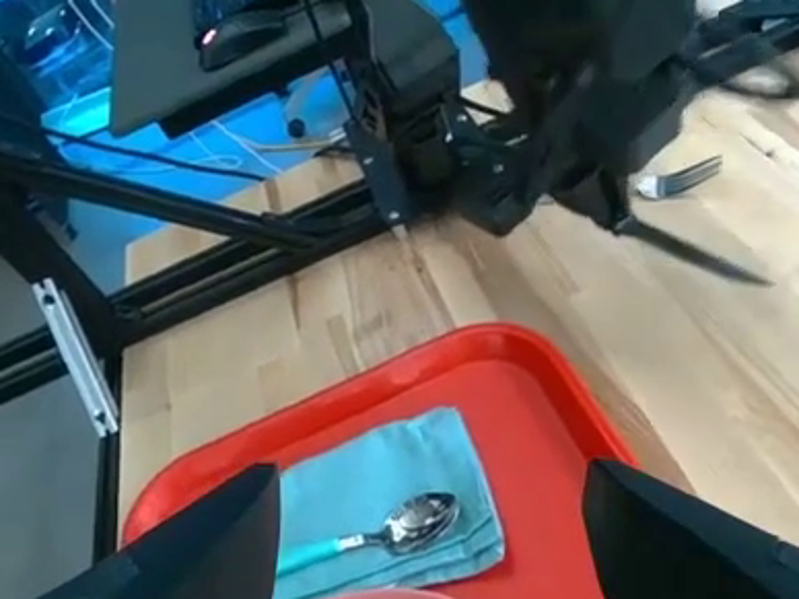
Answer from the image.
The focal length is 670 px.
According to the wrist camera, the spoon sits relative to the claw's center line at 188 mm down.
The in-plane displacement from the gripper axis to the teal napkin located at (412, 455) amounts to 20 mm right and 166 mm down.
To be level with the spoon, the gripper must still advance 283 mm.
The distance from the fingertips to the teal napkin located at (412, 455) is 367 mm.
